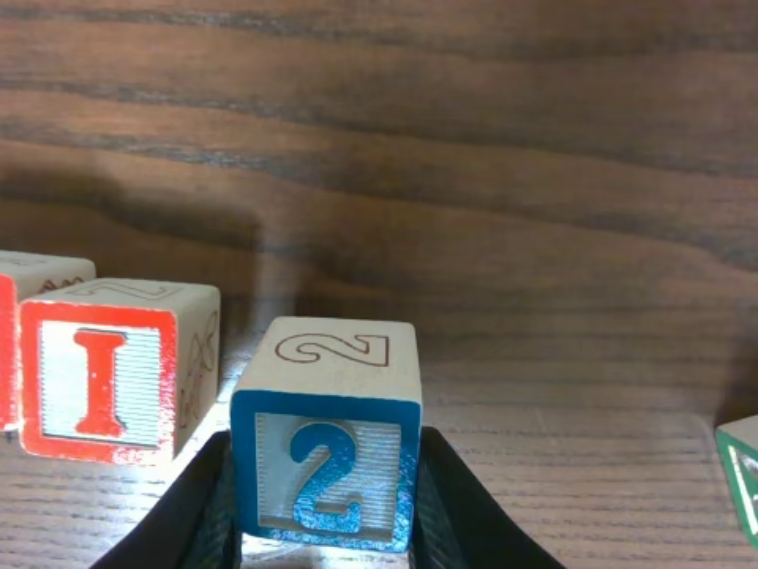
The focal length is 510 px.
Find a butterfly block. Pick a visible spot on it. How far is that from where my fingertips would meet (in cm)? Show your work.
Where the fingertips would meet: pixel (314, 470), depth ~ 9.5 cm
Butterfly block: pixel (119, 332), depth ~ 9.1 cm
Ahead = object depth - fingertip depth = 9.1 - 9.5 = -0.4 cm
Right of the fingertips ~ -3.5 cm
Down from the fingertips ~ -2.6 cm
Total distance = sqrt(ahead**2 + right**2 + down**2) = sqrt((-0.4)**2 + (-3.5)**2 + (-2.6)**2) = 4.4 cm
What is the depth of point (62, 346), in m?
0.092
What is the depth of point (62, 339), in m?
0.092
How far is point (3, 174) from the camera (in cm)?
12.0
